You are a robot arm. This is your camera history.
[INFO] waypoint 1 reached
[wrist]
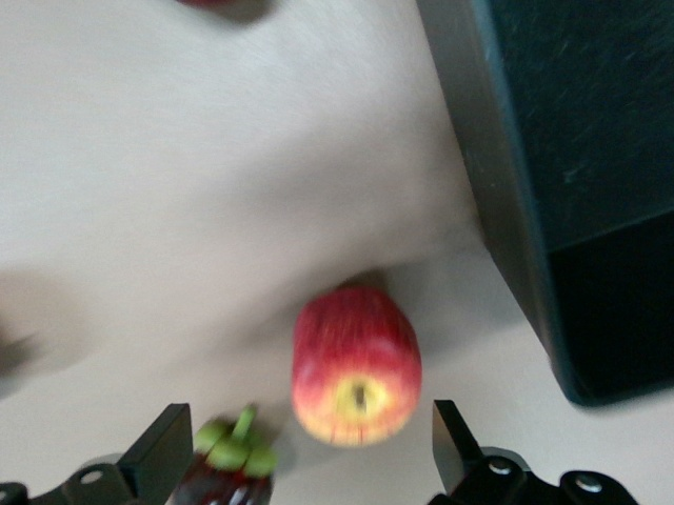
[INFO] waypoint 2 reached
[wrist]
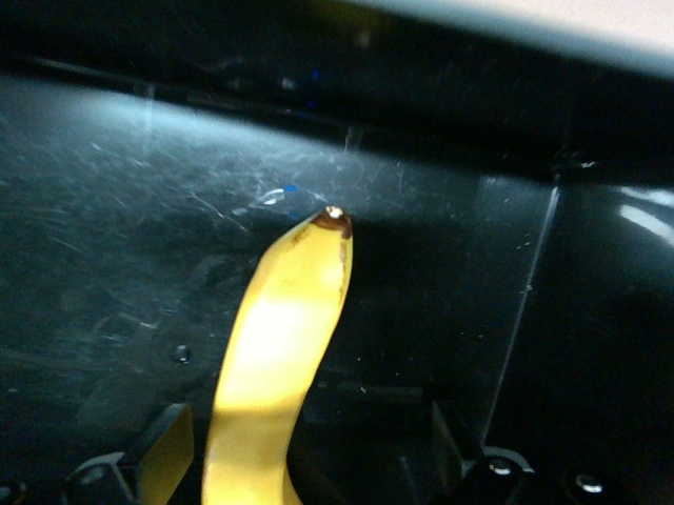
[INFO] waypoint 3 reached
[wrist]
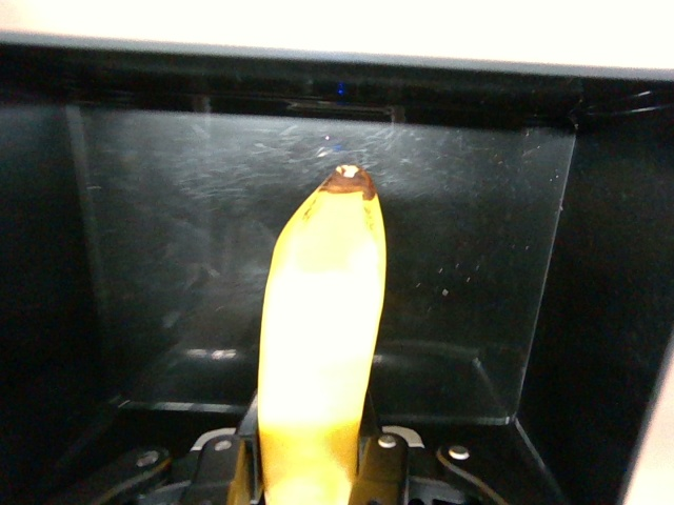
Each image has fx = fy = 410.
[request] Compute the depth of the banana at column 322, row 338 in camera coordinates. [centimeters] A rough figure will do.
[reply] 13 centimeters
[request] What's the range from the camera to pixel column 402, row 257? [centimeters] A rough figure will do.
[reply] 24 centimeters
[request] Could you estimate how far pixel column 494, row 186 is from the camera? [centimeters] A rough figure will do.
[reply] 23 centimeters
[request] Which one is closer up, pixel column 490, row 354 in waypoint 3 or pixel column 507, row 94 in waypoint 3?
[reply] Pixel column 507, row 94 in waypoint 3
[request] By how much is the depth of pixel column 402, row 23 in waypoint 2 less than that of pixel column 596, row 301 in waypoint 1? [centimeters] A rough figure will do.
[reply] 11 centimeters
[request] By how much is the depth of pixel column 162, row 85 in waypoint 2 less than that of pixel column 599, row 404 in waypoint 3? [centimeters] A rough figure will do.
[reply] 4 centimeters
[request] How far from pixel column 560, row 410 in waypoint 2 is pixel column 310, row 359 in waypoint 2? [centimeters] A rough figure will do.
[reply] 10 centimeters
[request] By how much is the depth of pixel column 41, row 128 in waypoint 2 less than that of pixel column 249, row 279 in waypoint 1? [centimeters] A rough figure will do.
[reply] 8 centimeters
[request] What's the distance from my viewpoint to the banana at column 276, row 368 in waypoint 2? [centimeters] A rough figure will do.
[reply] 15 centimeters
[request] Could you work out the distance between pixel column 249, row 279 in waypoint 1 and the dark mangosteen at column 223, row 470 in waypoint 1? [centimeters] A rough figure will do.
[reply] 11 centimeters
